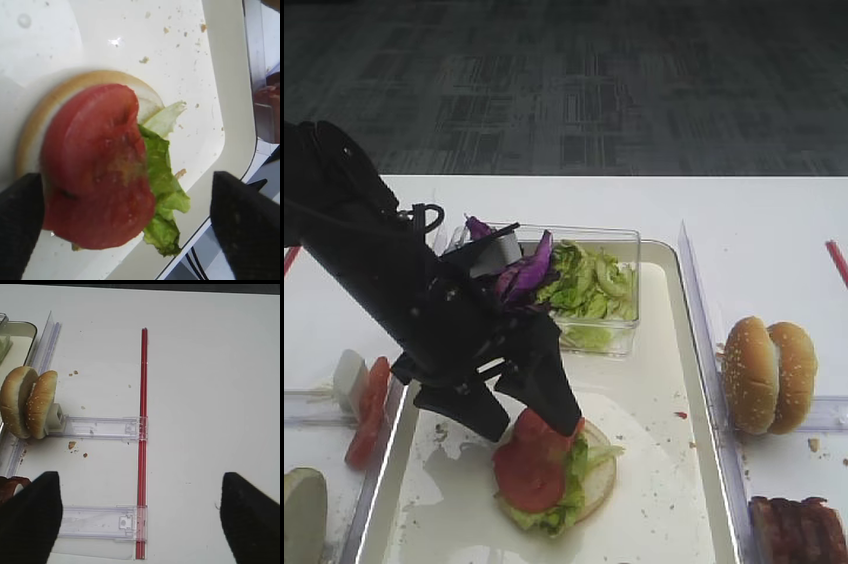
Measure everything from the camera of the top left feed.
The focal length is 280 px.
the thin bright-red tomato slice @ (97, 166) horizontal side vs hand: left
